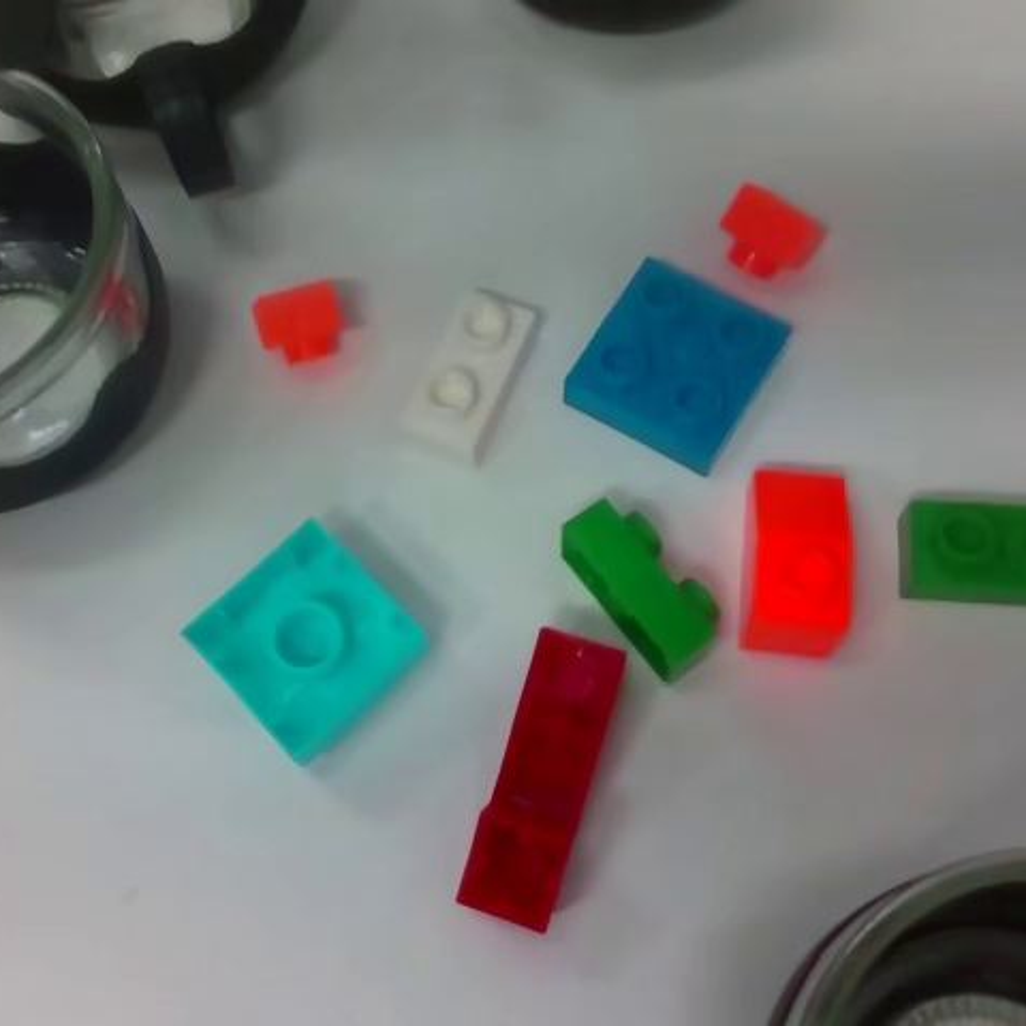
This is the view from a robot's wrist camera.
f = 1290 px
Suppose the teal square moved straight down the image without any sideways drift. Would it end up in the right half of the frame? Answer in JSON.
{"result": "no"}
If something struck the blue square plate at [680, 360] on its left as seen in the photo, would the blue square plate at [680, 360] move toward the middle or the edge of the frame? Answer in JSON.
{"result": "the edge"}
To drag a cursor across this photo from the dark red bar to the teal square, which way would you move the mouse, right or left? Answer in JSON.
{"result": "left"}
